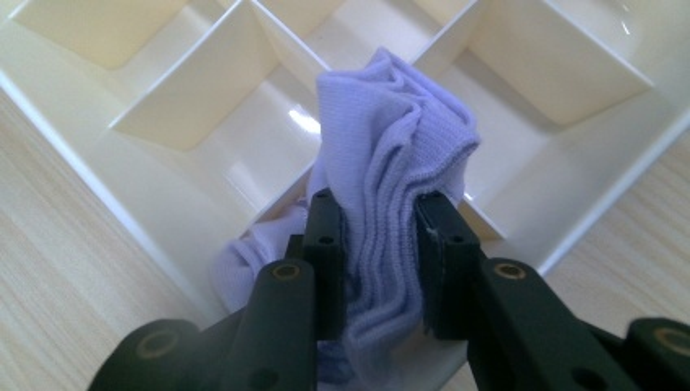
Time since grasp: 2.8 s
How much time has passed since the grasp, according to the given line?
2.8 s
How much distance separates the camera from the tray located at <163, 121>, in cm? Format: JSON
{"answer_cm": 13.2}
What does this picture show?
A black two-jawed gripper is pinching a folded lilac piece of fabric above a cream compartmented tray on a light wood-grain surface.
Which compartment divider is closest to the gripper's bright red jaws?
The gripper's jaws are black, not bright red.
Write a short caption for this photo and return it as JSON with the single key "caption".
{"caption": "A black gripper holding a folded lilac fabric item over a divided cream tray"}
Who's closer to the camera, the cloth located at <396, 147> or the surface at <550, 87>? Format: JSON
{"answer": "cloth located at <396, 147>"}
